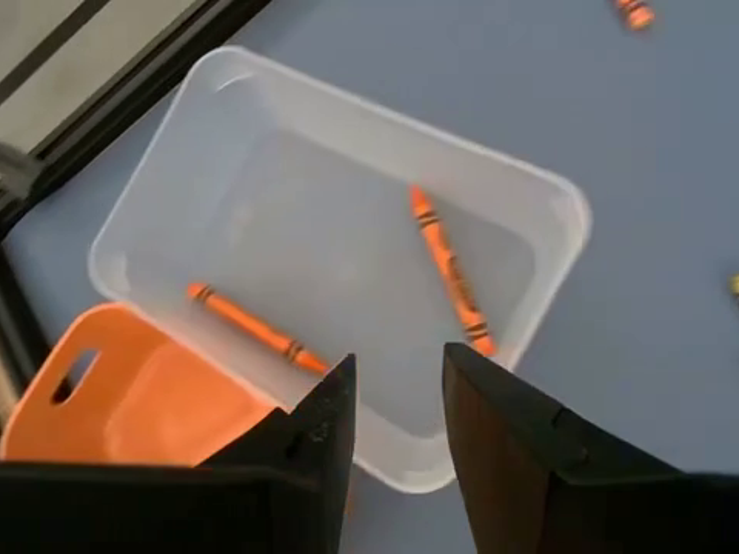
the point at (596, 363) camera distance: 23.3 cm
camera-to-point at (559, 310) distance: 24.0 cm
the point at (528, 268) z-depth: 24.6 cm
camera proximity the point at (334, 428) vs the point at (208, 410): The point at (334, 428)
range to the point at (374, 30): 28.8 cm
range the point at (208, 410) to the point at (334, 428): 22.0 cm
